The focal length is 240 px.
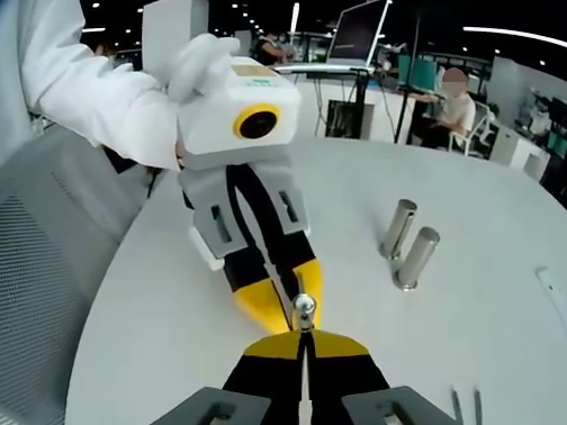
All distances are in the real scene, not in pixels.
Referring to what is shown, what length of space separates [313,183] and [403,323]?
23.6 centimetres

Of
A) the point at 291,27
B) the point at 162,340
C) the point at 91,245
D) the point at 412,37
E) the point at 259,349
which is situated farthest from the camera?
the point at 291,27

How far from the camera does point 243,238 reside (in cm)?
14.4

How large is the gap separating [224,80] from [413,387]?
235 millimetres

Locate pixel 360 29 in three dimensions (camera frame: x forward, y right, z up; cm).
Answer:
(53.0, 21.9, 54.8)

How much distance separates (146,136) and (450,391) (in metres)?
0.329

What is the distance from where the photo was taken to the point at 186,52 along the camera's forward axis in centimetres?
10.6

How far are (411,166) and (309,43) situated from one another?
16.016ft

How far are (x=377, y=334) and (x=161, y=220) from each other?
10.70 inches

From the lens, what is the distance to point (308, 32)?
383.6cm

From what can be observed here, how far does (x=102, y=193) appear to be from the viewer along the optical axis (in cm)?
24.7

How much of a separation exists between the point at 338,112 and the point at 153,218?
7.979 ft

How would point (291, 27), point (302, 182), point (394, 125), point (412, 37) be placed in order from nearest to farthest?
point (302, 182) → point (412, 37) → point (394, 125) → point (291, 27)

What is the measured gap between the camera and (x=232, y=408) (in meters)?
0.048

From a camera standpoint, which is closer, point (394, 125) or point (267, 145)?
point (267, 145)

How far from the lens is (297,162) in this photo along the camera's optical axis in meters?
0.414

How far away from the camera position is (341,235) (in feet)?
0.858

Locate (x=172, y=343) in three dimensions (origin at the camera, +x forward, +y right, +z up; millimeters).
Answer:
(153, -88, -101)

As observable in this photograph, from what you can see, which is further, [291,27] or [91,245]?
[291,27]

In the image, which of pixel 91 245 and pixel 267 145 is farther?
pixel 91 245

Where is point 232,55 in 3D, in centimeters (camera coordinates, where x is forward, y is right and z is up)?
(12.3, -3.2, 9.8)

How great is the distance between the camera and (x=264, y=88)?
4.41 inches

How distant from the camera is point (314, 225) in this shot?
27.5 centimetres
